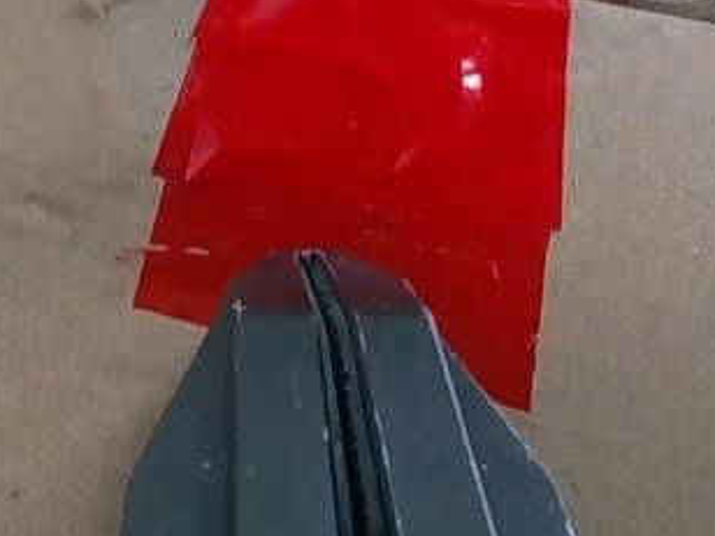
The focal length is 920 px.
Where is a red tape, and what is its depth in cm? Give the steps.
Pixel: (374, 121)
Edge pixels: (168, 118), (562, 200)
Size in the image = sqrt((562 - 168)^2 + (200 - 118)^2) = 402 px
Physical size: about 4.9 cm
Distance from the camera = focal length * physical size / size in the image = 920 * 4.9 / 402 = 11.2 cm
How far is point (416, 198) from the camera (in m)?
0.110
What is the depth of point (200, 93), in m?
0.118
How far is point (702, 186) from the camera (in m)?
0.110
